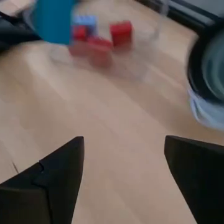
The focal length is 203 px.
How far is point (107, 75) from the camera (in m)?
0.431
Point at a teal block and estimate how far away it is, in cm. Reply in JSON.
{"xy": [54, 21], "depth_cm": 13.5}
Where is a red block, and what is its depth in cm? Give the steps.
Location: (121, 32)
Edge pixels: (119, 21), (124, 44)
Span in the image = √((124 - 119)² + (44 - 21)²) = 24 px
Actual span ≈ 4.7 cm
Depth = focal length × actual span / span in the image = 203 × 4.7 / 24 = 39.8 cm
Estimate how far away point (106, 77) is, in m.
0.428
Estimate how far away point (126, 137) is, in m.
0.358
